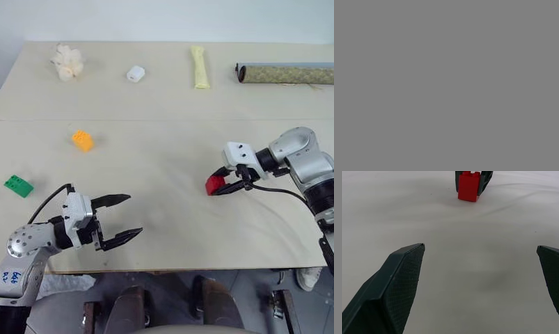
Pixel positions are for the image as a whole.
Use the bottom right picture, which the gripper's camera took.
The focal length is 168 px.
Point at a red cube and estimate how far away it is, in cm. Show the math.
Pixel: (470, 186)
Edge pixels: (458, 184), (478, 187)
Size in pixels = √((478 − 458)² + (187 − 184)²) = 20 px
Physical size ≈ 3.0 cm
Distance from the camera = focal length × physical size / size in pixels = 168 × 3.0 / 20 = 25.2 cm
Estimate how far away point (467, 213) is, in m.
0.222
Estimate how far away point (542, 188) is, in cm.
33.7
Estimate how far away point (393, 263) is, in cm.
6.9
